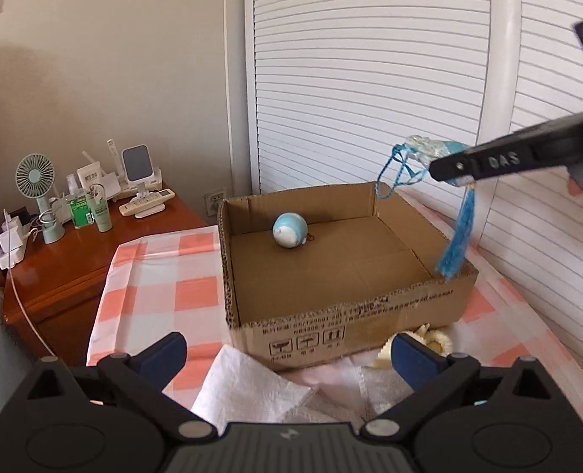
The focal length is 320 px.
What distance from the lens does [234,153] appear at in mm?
1045

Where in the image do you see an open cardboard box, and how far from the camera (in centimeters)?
(352, 315), 26.2 centimeters

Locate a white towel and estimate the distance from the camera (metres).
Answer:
[245, 383], 0.245 metres

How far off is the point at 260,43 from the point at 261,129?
0.918 ft

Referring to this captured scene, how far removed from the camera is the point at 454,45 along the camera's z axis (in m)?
0.418

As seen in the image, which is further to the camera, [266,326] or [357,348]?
[357,348]

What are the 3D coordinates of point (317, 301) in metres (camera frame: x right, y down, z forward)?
(0.029, 0.073, 0.351)

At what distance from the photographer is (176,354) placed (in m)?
0.121

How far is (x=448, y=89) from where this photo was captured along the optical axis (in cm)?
46.8

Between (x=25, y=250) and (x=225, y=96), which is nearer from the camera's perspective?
(x=25, y=250)

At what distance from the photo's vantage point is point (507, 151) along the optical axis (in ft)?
0.439

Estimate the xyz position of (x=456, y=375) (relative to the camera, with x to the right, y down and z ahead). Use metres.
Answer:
(0.046, 0.038, 0.075)

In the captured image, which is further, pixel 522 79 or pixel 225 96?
pixel 225 96

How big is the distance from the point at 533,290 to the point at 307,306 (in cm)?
39.4

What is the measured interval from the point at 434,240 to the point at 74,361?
0.709 metres

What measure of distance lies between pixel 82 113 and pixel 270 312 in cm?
77.3

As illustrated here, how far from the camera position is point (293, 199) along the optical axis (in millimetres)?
466

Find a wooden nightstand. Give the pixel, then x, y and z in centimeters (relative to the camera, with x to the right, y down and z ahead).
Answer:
[79, 251], at (-44.0, 2.4, 55.7)

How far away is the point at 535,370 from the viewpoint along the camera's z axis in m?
0.066

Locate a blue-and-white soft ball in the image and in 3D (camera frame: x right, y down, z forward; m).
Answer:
(289, 229), at (-0.002, -0.009, 0.415)

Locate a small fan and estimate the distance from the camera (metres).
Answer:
(36, 187), 0.538 metres

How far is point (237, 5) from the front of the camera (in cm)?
78.7
